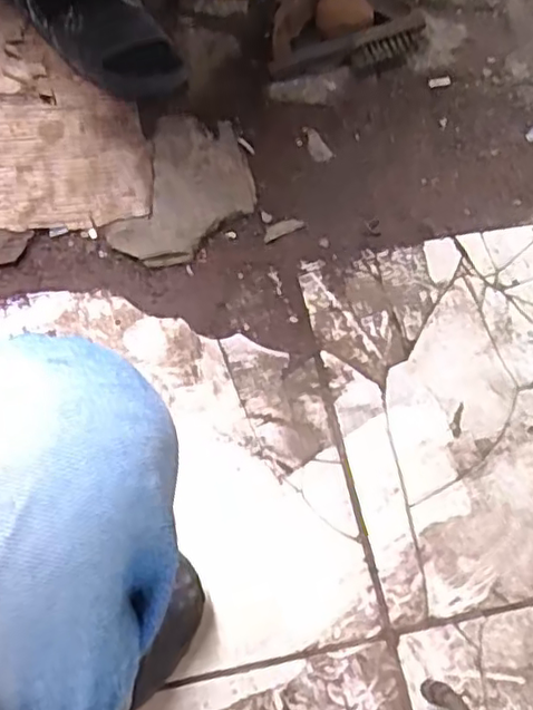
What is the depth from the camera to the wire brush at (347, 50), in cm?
96.5
